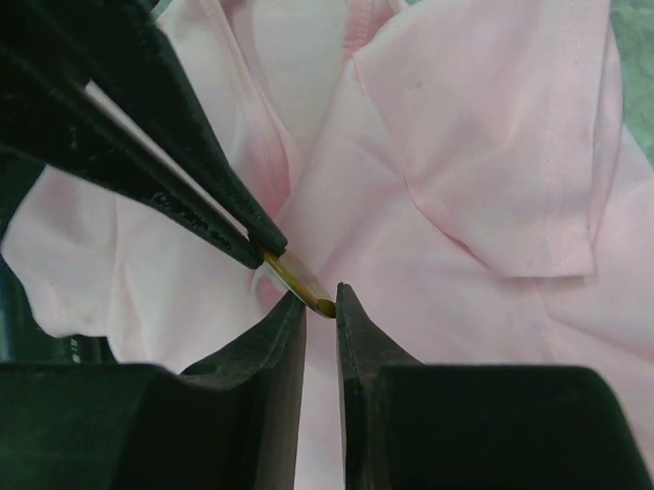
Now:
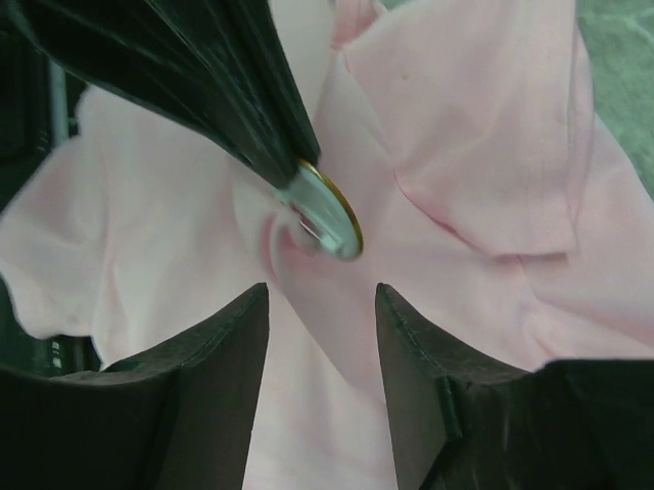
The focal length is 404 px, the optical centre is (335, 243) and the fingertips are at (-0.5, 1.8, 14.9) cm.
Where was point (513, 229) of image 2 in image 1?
[529, 251]
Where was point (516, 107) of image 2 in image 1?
[538, 120]
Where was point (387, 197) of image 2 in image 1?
[398, 209]
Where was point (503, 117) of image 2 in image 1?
[523, 130]
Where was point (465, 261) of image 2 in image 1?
[477, 280]
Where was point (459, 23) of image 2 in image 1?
[479, 24]
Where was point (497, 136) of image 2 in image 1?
[515, 150]
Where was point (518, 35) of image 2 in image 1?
[544, 37]
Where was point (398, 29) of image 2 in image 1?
[412, 32]
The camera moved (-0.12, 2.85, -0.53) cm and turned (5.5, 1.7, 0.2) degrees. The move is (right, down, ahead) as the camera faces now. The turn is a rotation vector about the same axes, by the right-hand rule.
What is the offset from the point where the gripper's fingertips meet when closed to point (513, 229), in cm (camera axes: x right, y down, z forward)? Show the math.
In image 1: (529, 251)
Lens distortion: small
Without the rotation = (529, 251) rotated by (-5.5, -1.7, -0.2) degrees = (516, 289)
Shift in y = 289 − 229 = 60 px
Pixels from centre = 289 − 243 = 46 px
Depth = (focal length × move down − pixels from centre × move ahead) ÷ shift = (404 × 2.85 − 46 × (-0.53)) ÷ 60 = (1151.4 − (-24.38)) ÷ 60 = 1175.78 ÷ 60 = 19.6 cm
Right of the camera = (x − centre x) × depth ÷ focal length = (513 − 335) × 19.6 ÷ 404 = 8.6 cm
Down from the camera = (y − centre y) × depth ÷ focal length = (229 − 243) × 19.6 ÷ 404 = -0.7 cm
From the fingertips = (right, down, depth) − fingertips = (8.6, -0.7, 19.6) − (-0.5, 1.8, 14.9) = (9.1, -2.5, 4.7) cm
If I closed now, would that point be between the fingertips? no
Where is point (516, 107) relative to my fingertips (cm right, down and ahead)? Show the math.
In image 1: (538, 120)
Lens distortion: small
Without the rotation = (538, 120) rotated by (-5.5, -1.7, -0.2) degrees = (518, 162)
Shift in y = 162 − 107 = 55 px
Pixels from centre = 162 − 243 = -81 px
Depth = (focal length × move down − pixels from centre × move ahead) ÷ shift = (404 × 2.85 − (-81) × (-0.53)) ÷ 55 = (1151.4 − 42.93) ÷ 55 = 1108.47 ÷ 55 = 20.2 cm
Right of the camera ≈ 9.2 cm
Down from the camera ≈ -6.9 cm
From the fingertips = (right, down, depth) − fingertips = (9.2, -6.9, 20.2) − (-0.5, 1.8, 14.9) = (9.7, -8.7, 5.3) cm
If I closed now, would that point be between the fingertips? no
